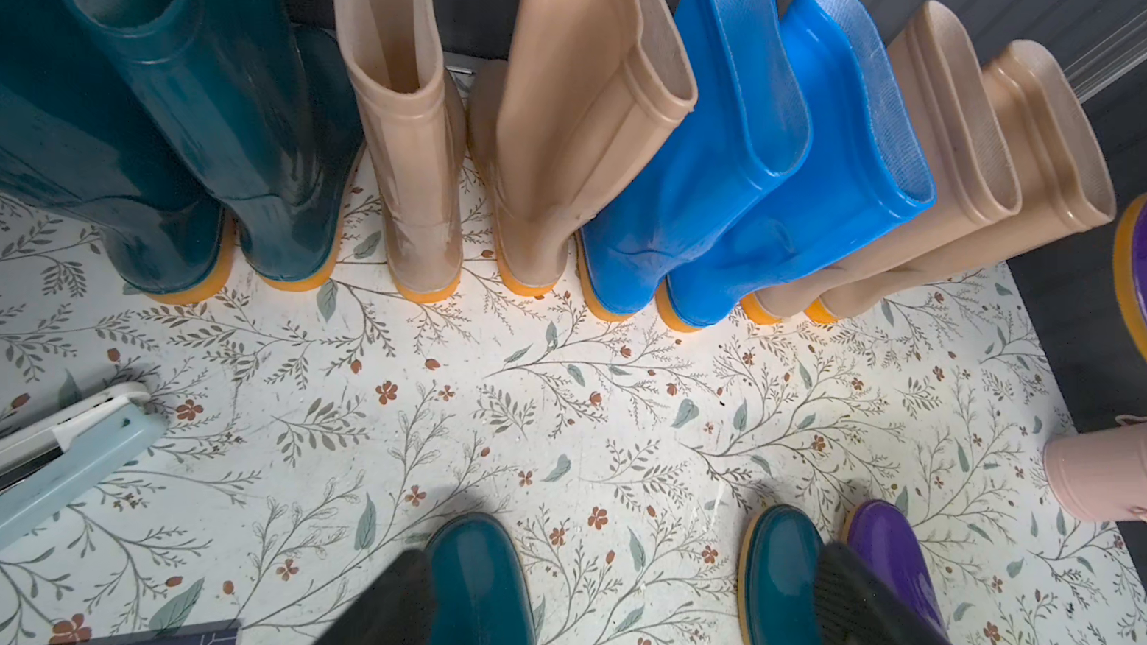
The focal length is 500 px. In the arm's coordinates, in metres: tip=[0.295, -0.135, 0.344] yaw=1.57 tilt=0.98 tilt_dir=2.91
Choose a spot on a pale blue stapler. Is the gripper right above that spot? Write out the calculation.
Pale blue stapler: pixel (44, 468)
Where the gripper would land: (485, 562)
Offset right in the image: about -0.259 m
Offset up in the image: about 0.048 m
Image right, in the arm's axes = (cos(yaw), sin(yaw)) = (cos(1.57), sin(1.57)) = (0.001, 1.000)
Image up, in the arm's axes = (-sin(yaw), cos(yaw)) = (-1.000, 0.001)
Move = offset right * image right + offset up * image up = -0.259 * (0.001, 1.000) + 0.048 * (-1.000, 0.001) = (-0.048, -0.259) m
Goal = tip + move = (0.295, -0.135) + (-0.048, -0.259) = (0.247, -0.394) m
Length of the move = sqrt((-0.048)^2 + (-0.259)^2) = 0.263 m
Lined up (within 0.02 m)? 0.263 >= 0.02, so no
